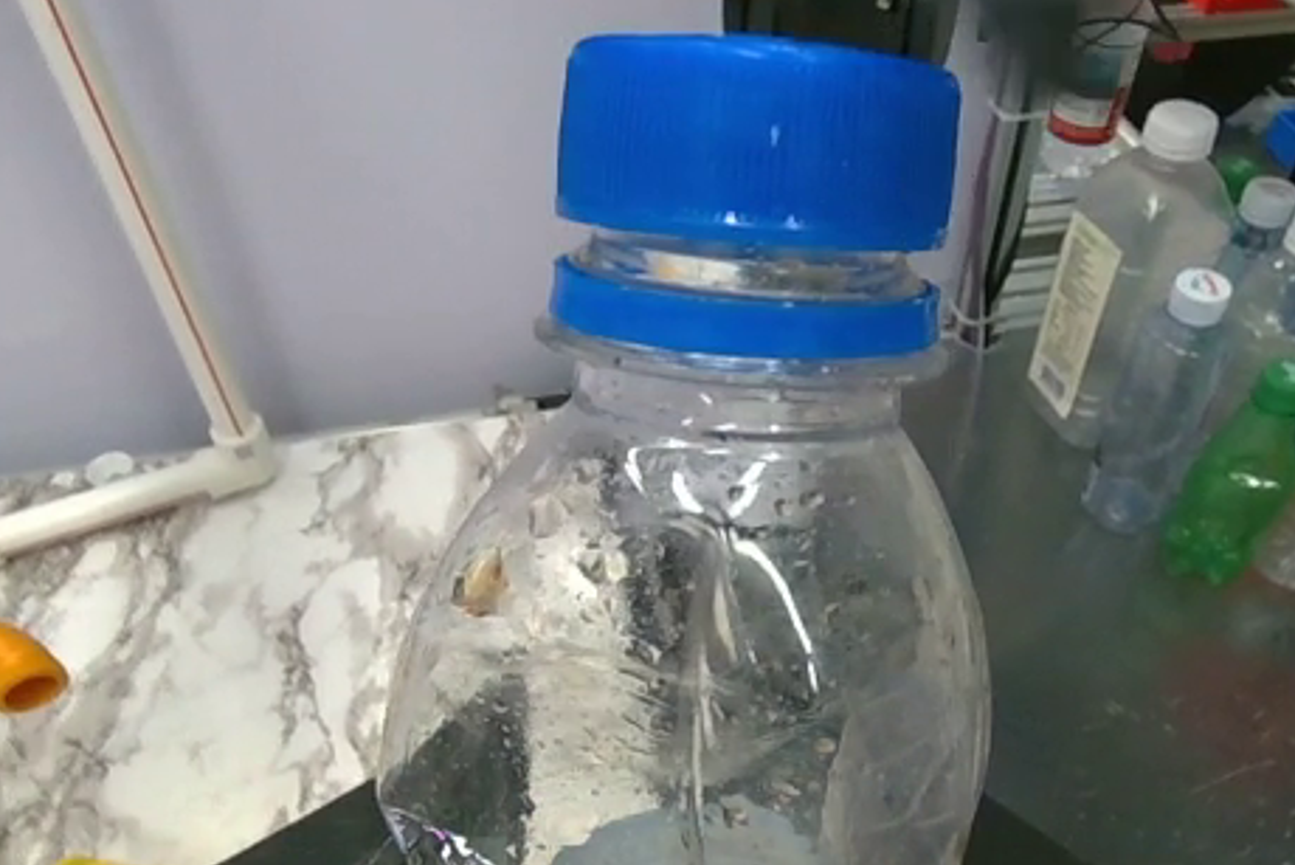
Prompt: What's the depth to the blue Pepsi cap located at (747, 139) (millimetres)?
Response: 71 millimetres

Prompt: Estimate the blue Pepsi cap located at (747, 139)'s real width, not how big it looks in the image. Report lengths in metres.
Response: 0.013 metres

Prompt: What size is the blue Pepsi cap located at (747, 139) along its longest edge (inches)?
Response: 1.1 inches

